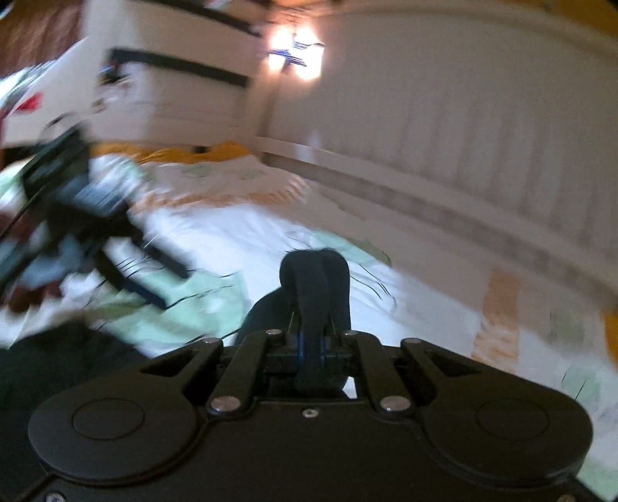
lit star lamp position in the image - [294, 58]
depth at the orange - No orange in this image.
